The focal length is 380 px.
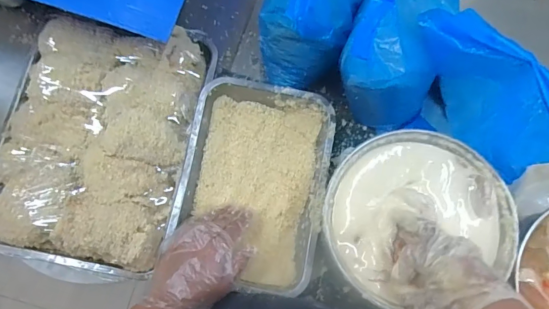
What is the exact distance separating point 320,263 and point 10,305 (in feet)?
4.052

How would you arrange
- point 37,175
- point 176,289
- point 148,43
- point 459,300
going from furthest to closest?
point 148,43
point 37,175
point 176,289
point 459,300

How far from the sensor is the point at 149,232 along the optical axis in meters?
0.493

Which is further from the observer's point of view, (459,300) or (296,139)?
(296,139)

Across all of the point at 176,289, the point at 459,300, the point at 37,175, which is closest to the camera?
the point at 459,300

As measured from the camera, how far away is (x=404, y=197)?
492 mm

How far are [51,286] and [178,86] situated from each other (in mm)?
1258

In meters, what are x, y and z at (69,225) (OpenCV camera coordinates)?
(-0.266, 0.093, 0.475)

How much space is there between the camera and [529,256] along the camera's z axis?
51.2cm

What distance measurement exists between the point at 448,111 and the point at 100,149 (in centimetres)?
53.6

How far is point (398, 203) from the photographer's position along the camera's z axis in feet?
1.630

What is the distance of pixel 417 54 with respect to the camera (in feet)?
1.711

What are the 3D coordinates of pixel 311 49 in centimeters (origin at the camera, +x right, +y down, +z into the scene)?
(5.2, -14.8, 56.4)

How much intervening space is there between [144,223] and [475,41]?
463mm

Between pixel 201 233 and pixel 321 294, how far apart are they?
0.690 feet

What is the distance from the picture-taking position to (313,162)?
586 mm

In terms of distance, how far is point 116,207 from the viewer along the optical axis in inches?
19.26

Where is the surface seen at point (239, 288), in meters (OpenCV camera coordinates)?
(-0.049, 0.186, 0.510)

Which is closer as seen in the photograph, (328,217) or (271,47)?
(328,217)

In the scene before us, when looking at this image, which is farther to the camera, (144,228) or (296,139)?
(296,139)

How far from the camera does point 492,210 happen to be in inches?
19.54

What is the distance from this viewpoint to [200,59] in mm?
605
